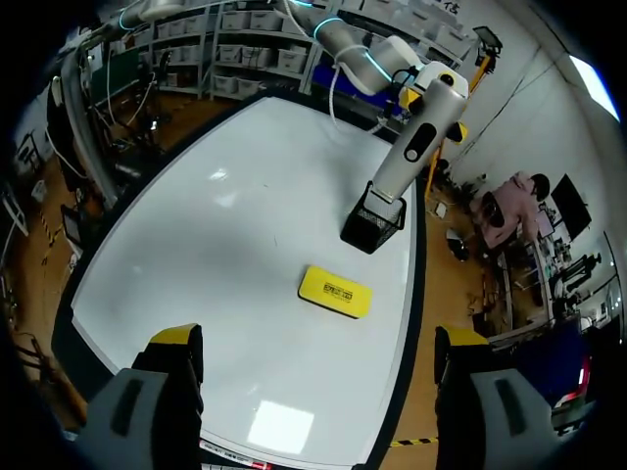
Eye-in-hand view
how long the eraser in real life 114 mm
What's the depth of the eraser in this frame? 300 mm
